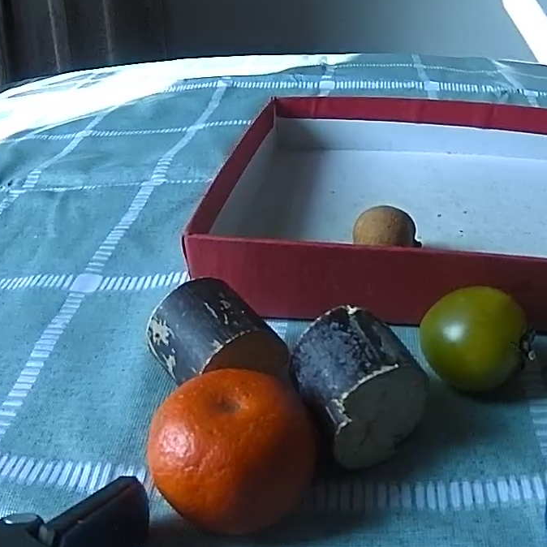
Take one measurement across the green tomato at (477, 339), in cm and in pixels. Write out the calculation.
Physical size ≈ 3.3 cm
Edge pixels: (443, 297), (509, 378)
Apparent size = √((509 - 443)² + (378 - 297)²) = 104 px
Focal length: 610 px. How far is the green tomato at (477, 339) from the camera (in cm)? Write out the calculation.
Distance from the camera = focal length · physical size / apparent size = 610 · 3.3 / 104 = 19.4 cm
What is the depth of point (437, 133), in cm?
35.7
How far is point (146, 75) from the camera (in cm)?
56.2
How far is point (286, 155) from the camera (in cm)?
35.4
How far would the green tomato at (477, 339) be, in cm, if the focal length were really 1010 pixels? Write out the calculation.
Distance from the camera = focal length · physical size / apparent size = 1010 · 3.3 / 104 = 32.0 cm
